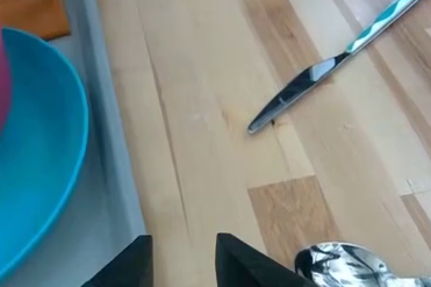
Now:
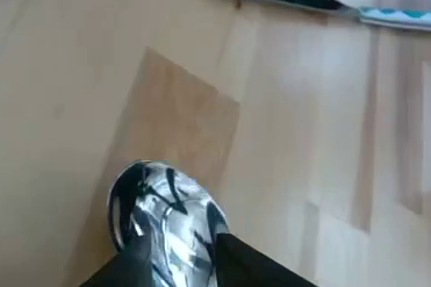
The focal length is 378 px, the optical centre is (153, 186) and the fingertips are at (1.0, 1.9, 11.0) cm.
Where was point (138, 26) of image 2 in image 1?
[235, 182]
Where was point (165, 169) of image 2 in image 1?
[310, 248]
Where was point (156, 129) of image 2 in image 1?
[282, 227]
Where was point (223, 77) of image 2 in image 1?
[294, 168]
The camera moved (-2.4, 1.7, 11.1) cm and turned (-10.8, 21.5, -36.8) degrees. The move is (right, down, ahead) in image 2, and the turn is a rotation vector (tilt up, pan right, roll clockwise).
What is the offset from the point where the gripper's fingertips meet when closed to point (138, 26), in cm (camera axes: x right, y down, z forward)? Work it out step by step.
In image 1: (235, 182)
Lens distortion: small
Corrected for the turn = (235, 182) rotated by (10.8, -21.5, 36.8) degrees = (109, 120)
Parallax in y = 120 - 26 = 94 px
Pixels from centre = 120 - 186 = -66 px
Depth = (focal length * move down - pixels from centre * move ahead) / parallax = (378 * 1.7 - (-66) * 11.1) / 94 = (642.6 - (-732.6)) / 94 = 1375.2 / 94 = 14.6 cm
Right of the camera = (x - centre x) * depth / focal length = (138 - 153) * 14.6 / 378 = -0.6 cm
Down from the camera = (y - centre y) * depth / focal length = (26 - 186) * 14.6 / 378 = -6.2 cm
From the fingertips = (right, down, depth) - fingertips = (-0.6, -6.2, 14.6) - (1.0, 1.9, 11.0) = (-1.6, -8.1, 3.6) cm
Would closing now pinch that exact spot? no
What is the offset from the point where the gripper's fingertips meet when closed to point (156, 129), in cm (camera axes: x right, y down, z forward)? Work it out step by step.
In image 1: (282, 227)
Lens distortion: small
Corrected for the turn = (282, 227) rotated by (10.8, -21.5, 36.8) degrees = (118, 181)
Parallax in y = 181 - 129 = 52 px
Pixels from centre = 181 - 186 = -5 px
Depth = (focal length * move down - pixels from centre * move ahead) / parallax = (378 * 1.7 - (-5) * 11.1) / 52 = (642.6 - (-55.5)) / 52 = 698.1 / 52 = 13.4 cm
Right of the camera = (x - centre x) * depth / focal length = (156 - 153) * 13.4 / 378 = 0.1 cm
Down from the camera = (y - centre y) * depth / focal length = (129 - 186) * 13.4 / 378 = -2.0 cm
From the fingertips = (right, down, depth) - fingertips = (0.1, -2.0, 13.4) - (1.0, 1.9, 11.0) = (-0.9, -3.9, 2.4) cm
Would closing now pinch that exact spot? no
